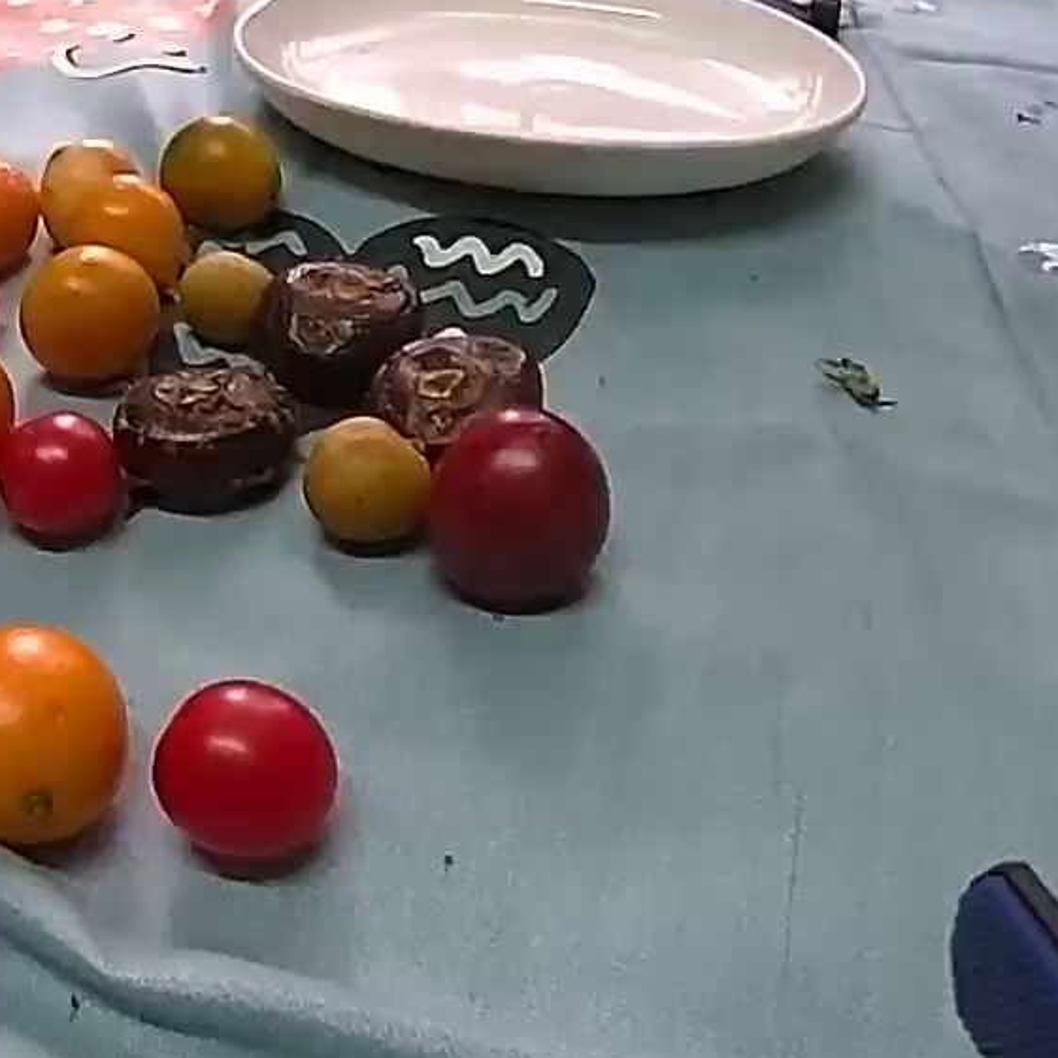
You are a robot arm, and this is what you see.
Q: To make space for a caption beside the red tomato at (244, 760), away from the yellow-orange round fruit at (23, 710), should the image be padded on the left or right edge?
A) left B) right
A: B
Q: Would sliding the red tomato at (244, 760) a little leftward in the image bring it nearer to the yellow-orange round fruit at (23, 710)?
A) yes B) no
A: A
